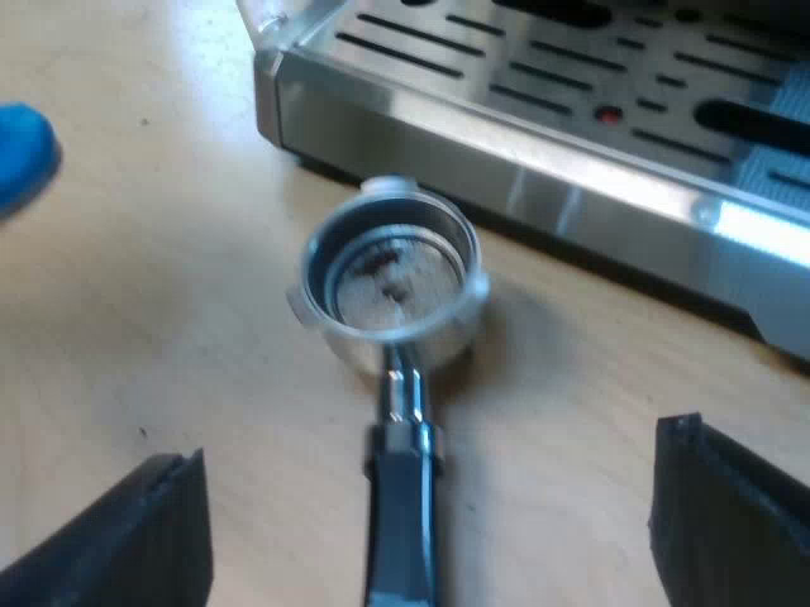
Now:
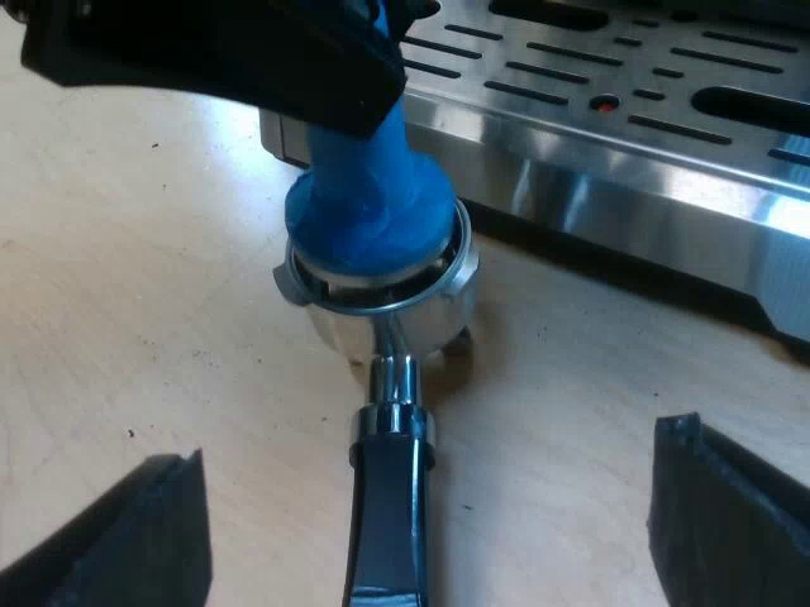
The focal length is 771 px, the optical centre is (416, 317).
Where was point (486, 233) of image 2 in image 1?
[484, 226]
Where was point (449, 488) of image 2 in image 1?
[455, 490]
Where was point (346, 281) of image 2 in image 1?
moved
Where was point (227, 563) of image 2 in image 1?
[245, 563]
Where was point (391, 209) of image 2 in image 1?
moved
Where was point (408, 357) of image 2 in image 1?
[416, 371]
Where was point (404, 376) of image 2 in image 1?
[413, 391]
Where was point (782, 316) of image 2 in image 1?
[772, 329]
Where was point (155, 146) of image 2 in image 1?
[144, 122]
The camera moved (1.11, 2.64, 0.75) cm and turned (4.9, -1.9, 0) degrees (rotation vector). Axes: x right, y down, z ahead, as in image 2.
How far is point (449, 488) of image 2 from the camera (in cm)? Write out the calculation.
Same point in image 1: (455, 490)
Lens distortion: small
Corrected for the turn = (455, 490) rotated by (-4.9, 1.9, 0) degrees = (482, 561)
Parallax in y = 561 - 488 = 73 px
Pixels from centre = 561 - 317 = 244 px
Depth = (focal length * move down - pixels from centre * move ahead) / parallax = (771 * 2.64 - 244 * 0.75) / 73 = (2035.44 - 183) / 73 = 1852.44 / 73 = 25.4 cm
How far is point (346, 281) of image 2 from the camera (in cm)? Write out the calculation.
Same point in image 1: it moved, so can't triangulate
Depth by eye: about 22.1 cm
